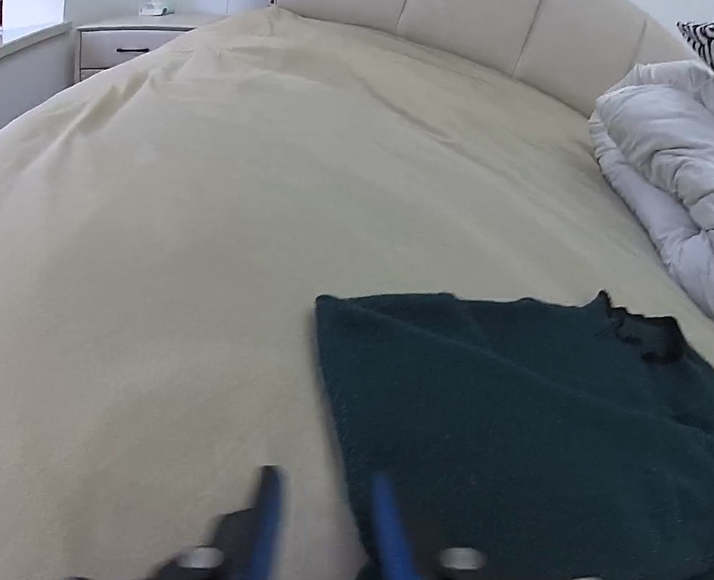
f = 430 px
est. distance point [530, 298] to the cream bed @ [118, 275] (m): 0.246
point [405, 191] ↔ point [74, 521] distance (m): 0.320
the cream bed @ [118, 275] z-depth (m): 0.191
additional distance point [557, 172] beyond point [530, 298] (m): 0.362
distance camera to point [74, 521] (m): 0.104
